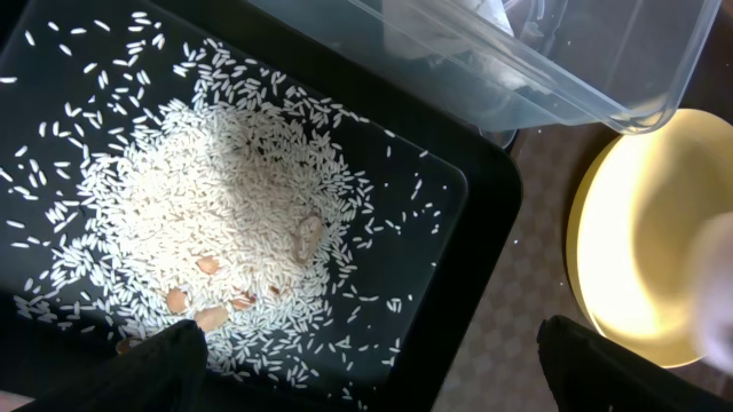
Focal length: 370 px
Looking at this photo, is the point at (78, 314) farther from the camera than the point at (513, 253)?

No

Give me the depth of the point at (298, 87). Give it in inches. Roughly is fine. Don't use digits.

Eight inches

Where along the depth axis is the point at (83, 63), counting from the camera? Give it in inches. Roughly is fine. Don't use digits.

Seven inches

